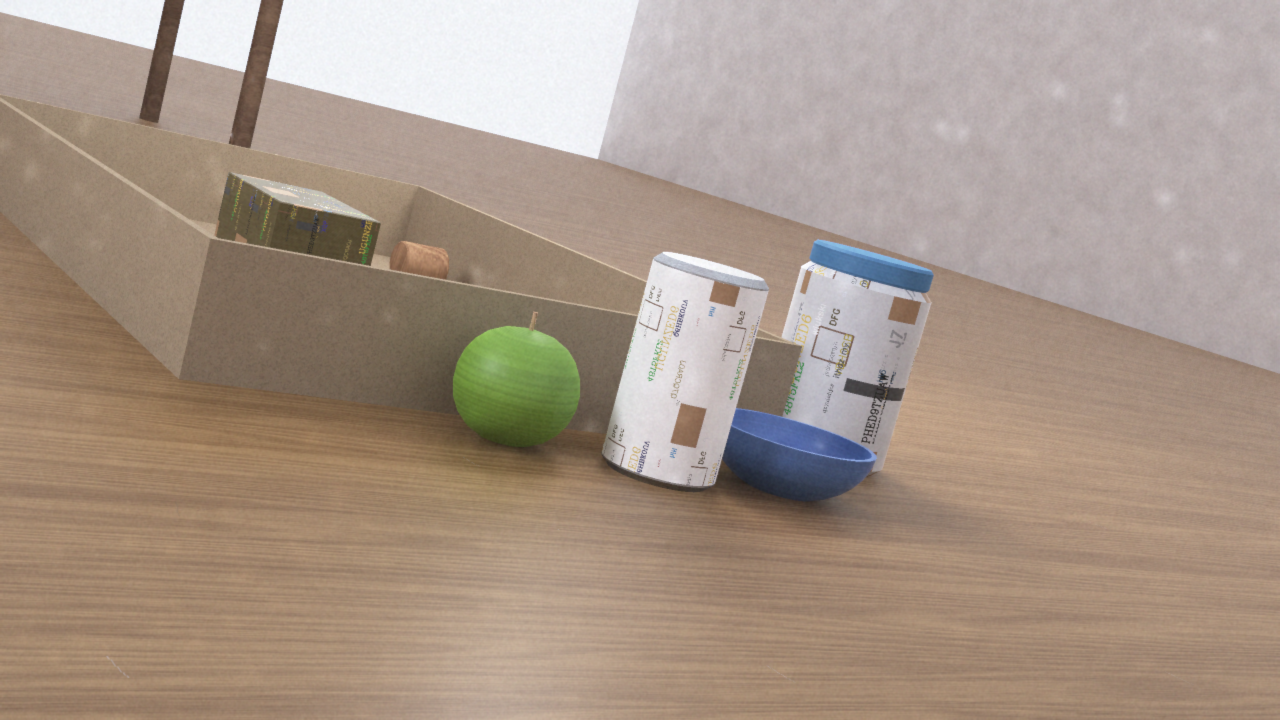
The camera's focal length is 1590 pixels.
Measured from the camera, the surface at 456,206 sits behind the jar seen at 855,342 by 42.2 cm.
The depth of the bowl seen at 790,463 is 89.3 cm.
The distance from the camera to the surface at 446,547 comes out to 65.3 cm.
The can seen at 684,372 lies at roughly 85.2 cm from the camera.
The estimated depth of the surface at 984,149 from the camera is 474.9 cm.
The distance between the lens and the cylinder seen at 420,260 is 134.6 cm.
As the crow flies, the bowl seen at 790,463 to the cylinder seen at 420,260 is 54.7 cm.
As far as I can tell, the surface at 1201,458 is 167.6 cm from the camera.
